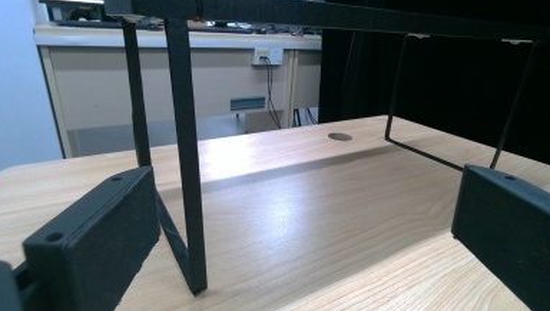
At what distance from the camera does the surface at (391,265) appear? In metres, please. Looks like 0.268 metres.
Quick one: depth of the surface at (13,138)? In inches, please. It's roughly 55.9 inches from the lens.
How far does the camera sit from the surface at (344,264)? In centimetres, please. The surface at (344,264) sits about 26.7 centimetres away.
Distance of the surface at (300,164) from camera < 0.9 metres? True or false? true
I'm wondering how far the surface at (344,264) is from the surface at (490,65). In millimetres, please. It comes to 921 millimetres.
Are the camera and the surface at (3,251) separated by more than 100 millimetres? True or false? true
